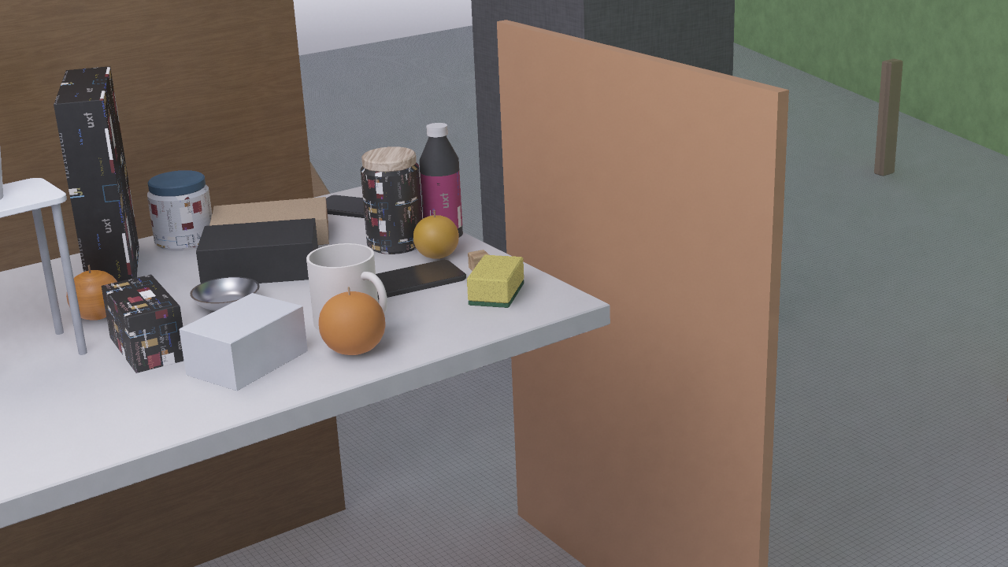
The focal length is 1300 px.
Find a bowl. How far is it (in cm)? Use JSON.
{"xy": [223, 291], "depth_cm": 174.0}
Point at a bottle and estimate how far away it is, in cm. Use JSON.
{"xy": [440, 176], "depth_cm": 186.7}
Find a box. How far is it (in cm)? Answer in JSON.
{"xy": [143, 322], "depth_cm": 152.0}
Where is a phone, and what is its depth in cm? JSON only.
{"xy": [420, 277], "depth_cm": 175.6}
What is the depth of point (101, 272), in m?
1.677
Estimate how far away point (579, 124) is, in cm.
210.4
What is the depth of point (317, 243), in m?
1.874
